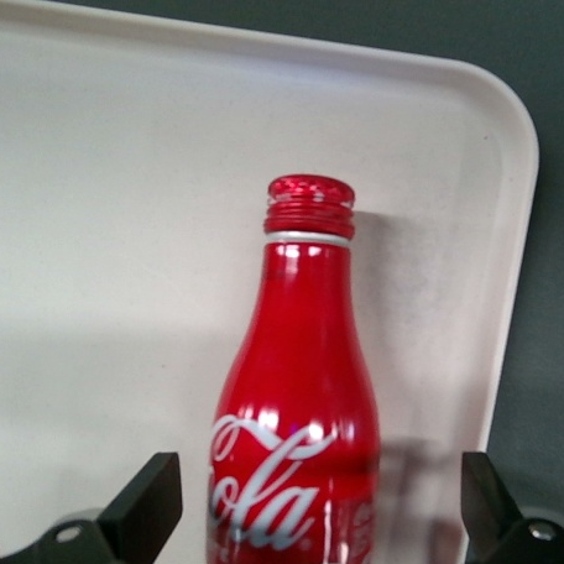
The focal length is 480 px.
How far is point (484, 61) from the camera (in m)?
0.190
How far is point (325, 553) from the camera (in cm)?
13.1
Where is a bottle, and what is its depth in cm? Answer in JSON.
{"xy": [294, 435], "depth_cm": 13.2}
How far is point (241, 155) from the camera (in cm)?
19.4
